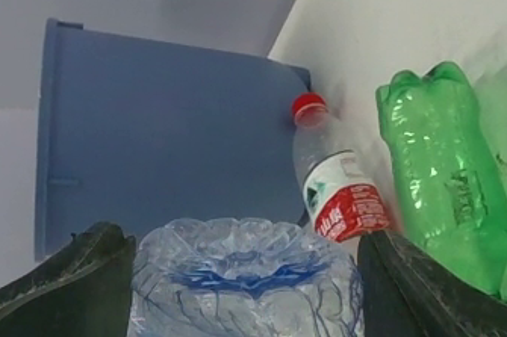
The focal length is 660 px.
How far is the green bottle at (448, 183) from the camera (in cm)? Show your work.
Real size ≈ 5.8 cm
Endpoints: (397, 195), (497, 172)
Size in pixels = √((497 − 397)² + (195 − 172)²) = 103 px
Depth = focal length × real size ÷ size in pixels = 660 × 5.8 ÷ 103 = 37.2 cm
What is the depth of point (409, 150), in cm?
38.3
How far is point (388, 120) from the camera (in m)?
0.396
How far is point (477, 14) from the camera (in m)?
0.423
